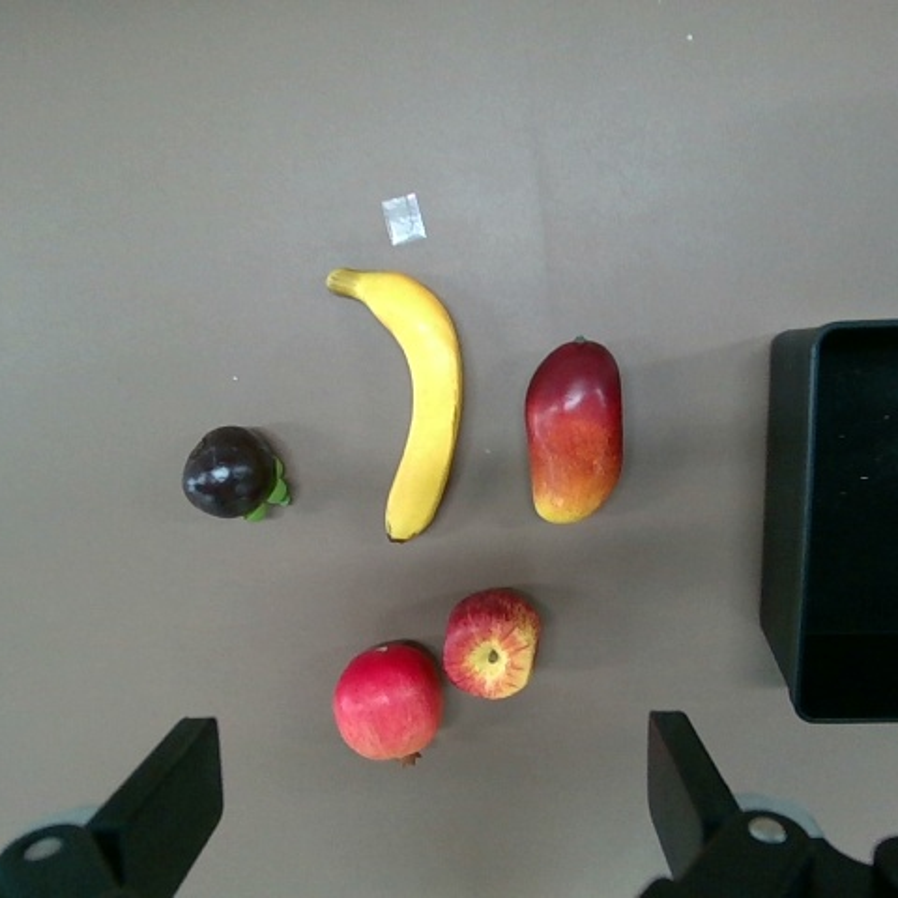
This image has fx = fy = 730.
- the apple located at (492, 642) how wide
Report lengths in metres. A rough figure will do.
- For the apple located at (492, 642), the width is 0.06 metres.
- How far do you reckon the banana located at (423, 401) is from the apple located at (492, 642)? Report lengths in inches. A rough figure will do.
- The 3D distance between the banana located at (423, 401) and the apple located at (492, 642) comes to 6 inches.
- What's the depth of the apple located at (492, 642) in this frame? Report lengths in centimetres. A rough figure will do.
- The apple located at (492, 642) lies at roughly 48 centimetres from the camera.
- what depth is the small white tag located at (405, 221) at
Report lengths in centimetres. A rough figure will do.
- The range from the camera to the small white tag located at (405, 221) is 49 centimetres.
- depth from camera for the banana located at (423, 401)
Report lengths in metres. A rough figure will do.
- The banana located at (423, 401) appears at a camera distance of 0.47 metres.
